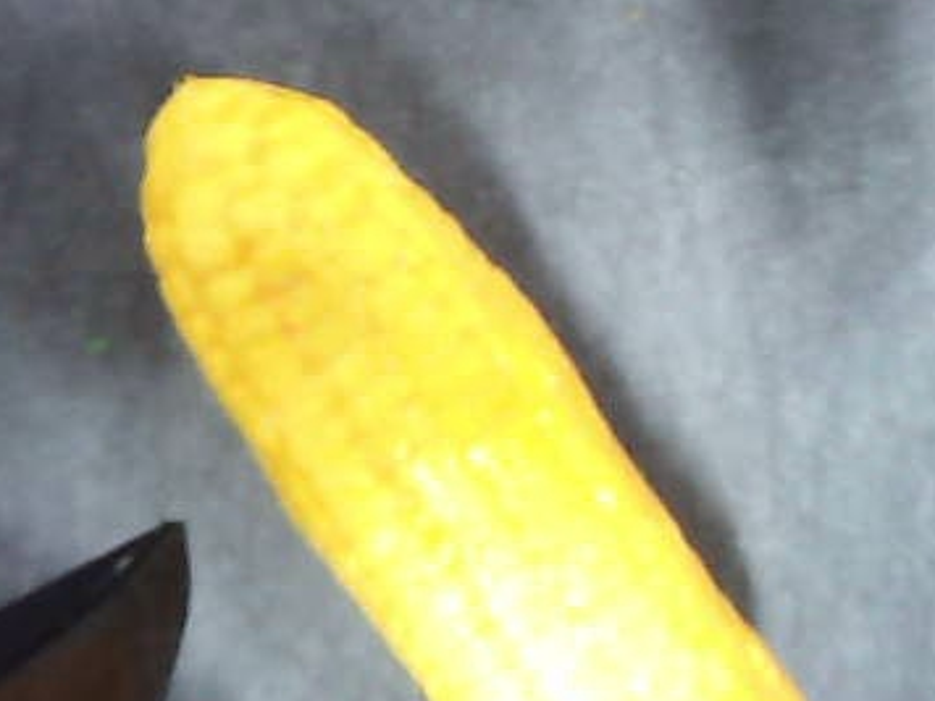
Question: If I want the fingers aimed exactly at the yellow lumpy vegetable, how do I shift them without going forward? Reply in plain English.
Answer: Needs 19 millimeters left and 9 millimeters up to point at the yellow lumpy vegetable.

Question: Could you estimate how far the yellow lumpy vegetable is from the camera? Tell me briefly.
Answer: Looks like 139 millimeters.

